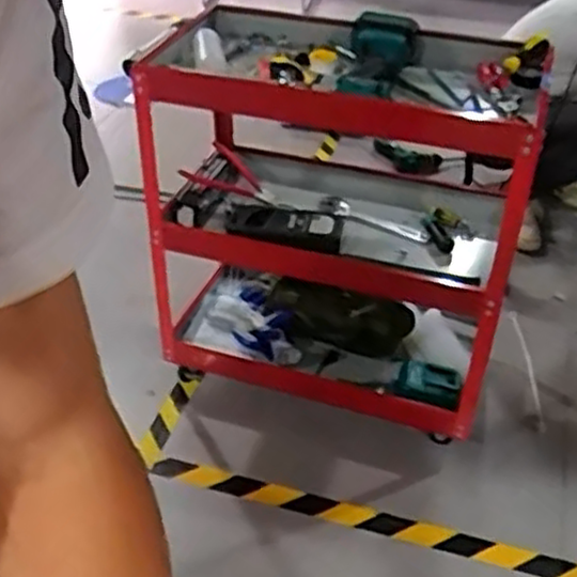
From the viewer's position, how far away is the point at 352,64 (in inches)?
53.77

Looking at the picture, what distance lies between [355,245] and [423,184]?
0.261m

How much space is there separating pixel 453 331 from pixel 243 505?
0.590m

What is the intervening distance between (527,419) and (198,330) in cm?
70.9

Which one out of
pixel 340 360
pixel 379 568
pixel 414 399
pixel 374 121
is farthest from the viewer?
pixel 340 360

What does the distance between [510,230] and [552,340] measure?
67.0 cm

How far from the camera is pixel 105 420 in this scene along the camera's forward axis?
0.323 metres

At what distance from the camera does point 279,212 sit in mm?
1500

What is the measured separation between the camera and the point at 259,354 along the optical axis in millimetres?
1641

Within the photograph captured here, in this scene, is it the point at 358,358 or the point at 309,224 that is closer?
the point at 309,224

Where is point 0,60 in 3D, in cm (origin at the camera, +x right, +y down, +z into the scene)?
(-7.6, -6.0, 20.7)

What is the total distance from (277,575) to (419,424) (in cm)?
39.2

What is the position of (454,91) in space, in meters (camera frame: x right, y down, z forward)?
(0.283, -0.335, 1.323)

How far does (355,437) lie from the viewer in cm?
153.3

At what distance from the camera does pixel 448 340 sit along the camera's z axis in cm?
168.9

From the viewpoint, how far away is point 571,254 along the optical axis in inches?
80.88

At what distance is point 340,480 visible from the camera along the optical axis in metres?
1.497

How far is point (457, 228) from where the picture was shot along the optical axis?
149.2 centimetres

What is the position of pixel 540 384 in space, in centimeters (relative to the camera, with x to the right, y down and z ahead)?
(54.4, 20.6, 167.3)

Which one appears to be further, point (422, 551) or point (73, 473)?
point (422, 551)

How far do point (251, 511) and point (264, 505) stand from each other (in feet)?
0.105

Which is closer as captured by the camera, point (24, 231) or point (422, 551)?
point (24, 231)

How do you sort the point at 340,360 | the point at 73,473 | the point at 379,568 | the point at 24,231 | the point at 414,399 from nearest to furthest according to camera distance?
the point at 24,231 → the point at 73,473 → the point at 379,568 → the point at 414,399 → the point at 340,360
